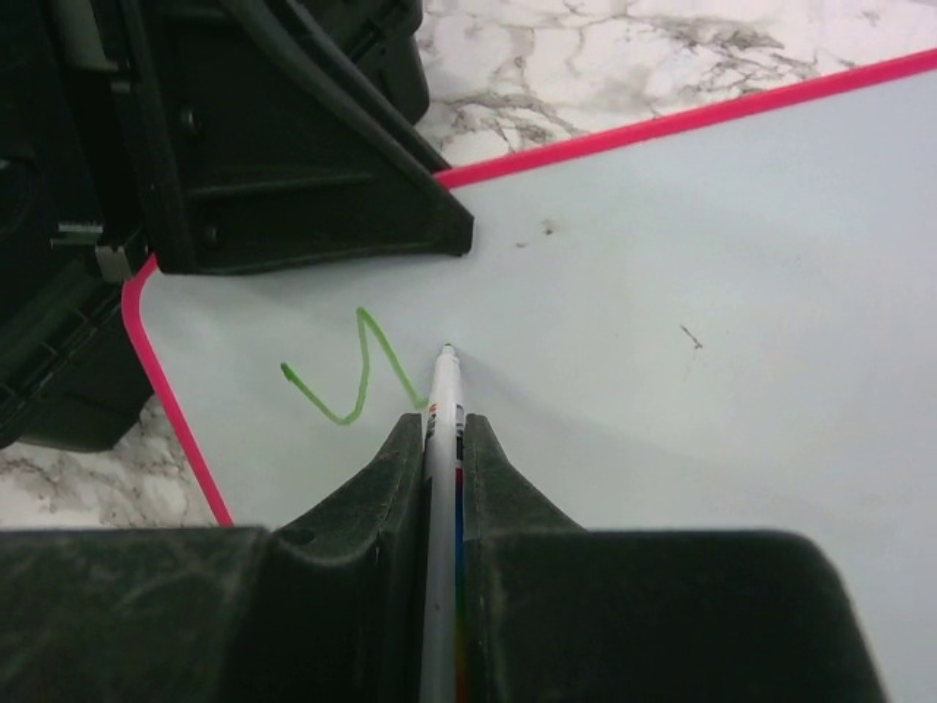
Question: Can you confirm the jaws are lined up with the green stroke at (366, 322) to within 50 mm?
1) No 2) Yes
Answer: 2)

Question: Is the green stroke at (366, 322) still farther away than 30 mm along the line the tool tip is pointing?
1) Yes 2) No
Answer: 1)

